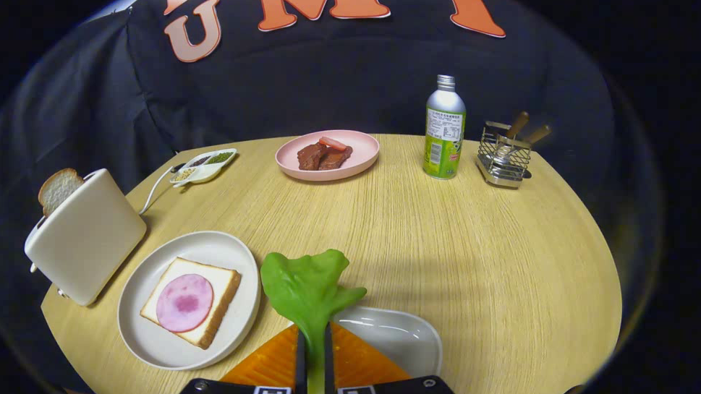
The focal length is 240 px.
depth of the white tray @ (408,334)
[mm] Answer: Depth: 162 millimeters.
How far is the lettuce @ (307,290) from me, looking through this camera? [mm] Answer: Depth: 139 millimeters.
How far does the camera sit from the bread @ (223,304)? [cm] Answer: It's 18.7 centimeters away.
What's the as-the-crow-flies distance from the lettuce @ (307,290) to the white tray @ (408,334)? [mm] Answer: Straight line: 101 millimeters.
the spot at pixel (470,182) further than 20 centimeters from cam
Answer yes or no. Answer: yes
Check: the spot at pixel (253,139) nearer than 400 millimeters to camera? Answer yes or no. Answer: no
